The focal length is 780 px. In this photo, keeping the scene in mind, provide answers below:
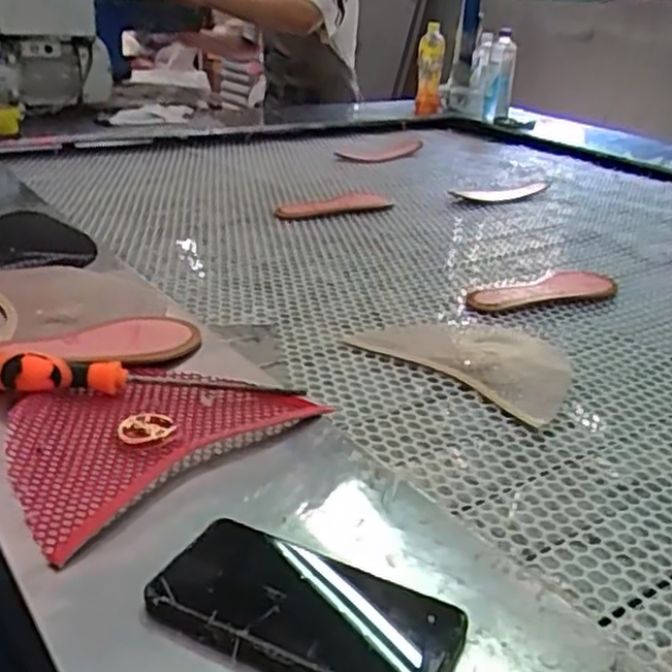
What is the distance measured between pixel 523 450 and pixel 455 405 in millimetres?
81

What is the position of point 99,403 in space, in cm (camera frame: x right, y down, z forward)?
(-19.0, 5.4, 62.5)

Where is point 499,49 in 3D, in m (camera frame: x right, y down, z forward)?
(0.410, -0.721, 1.964)

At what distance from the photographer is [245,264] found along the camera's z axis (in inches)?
39.69

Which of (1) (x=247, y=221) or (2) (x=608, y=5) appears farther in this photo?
(2) (x=608, y=5)

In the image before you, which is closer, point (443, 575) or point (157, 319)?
point (443, 575)

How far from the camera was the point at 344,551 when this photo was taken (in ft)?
1.537

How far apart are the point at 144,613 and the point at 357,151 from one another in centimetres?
144.3

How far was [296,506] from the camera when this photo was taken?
50.7cm

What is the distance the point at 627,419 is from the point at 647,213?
74.5cm

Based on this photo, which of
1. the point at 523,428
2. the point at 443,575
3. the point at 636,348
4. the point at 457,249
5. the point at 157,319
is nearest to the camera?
the point at 443,575

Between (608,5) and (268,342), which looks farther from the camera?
(608,5)

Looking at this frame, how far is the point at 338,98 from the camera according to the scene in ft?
7.051

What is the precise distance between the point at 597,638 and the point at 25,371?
1.501 feet

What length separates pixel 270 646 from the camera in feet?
1.284

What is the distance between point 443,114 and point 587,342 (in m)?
1.353

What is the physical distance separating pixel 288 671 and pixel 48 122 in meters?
1.434

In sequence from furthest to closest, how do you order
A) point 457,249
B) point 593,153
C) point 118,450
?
1. point 593,153
2. point 457,249
3. point 118,450

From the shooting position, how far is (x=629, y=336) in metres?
0.852

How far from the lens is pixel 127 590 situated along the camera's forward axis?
43.0 centimetres

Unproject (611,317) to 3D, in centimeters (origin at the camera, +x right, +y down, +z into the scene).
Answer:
(32.1, -2.2, 90.3)

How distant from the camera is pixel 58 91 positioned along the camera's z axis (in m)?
1.578

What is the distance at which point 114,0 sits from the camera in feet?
5.643
